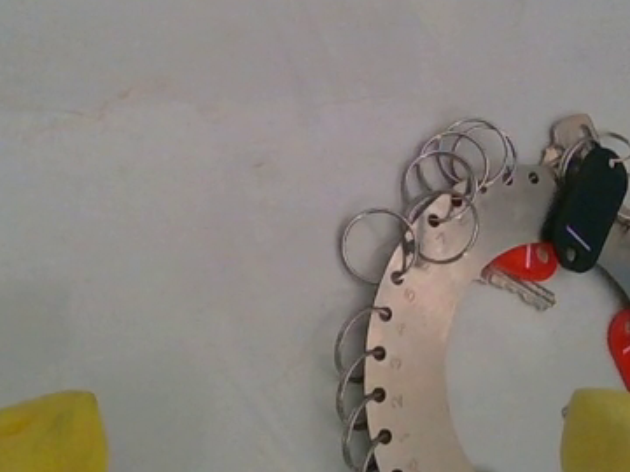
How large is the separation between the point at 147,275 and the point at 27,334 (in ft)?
0.11

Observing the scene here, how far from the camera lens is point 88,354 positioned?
17.6 cm

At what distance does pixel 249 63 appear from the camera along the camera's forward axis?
202 mm

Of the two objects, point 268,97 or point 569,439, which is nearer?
point 569,439

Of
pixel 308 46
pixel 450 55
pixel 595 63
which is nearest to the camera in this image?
pixel 308 46

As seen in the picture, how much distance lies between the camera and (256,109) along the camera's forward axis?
0.20m

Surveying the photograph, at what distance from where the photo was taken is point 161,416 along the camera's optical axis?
182mm

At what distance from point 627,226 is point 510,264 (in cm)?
5.5

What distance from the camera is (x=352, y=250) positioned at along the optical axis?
0.685 ft

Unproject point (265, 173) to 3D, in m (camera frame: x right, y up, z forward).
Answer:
(-0.014, 0.018, 0.200)

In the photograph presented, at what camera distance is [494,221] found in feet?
0.75

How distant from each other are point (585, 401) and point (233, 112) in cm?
13.6

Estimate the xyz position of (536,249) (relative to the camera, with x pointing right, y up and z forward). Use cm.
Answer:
(7.5, -0.4, 23.3)

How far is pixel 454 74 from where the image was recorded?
23.1 centimetres

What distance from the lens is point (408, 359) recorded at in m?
0.21

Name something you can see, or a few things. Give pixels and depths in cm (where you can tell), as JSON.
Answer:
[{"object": "keyring", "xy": [413, 380]}, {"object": "black tag", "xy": [585, 210], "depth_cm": 23.4}]

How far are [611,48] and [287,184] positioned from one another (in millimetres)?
151

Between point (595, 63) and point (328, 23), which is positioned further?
point (595, 63)
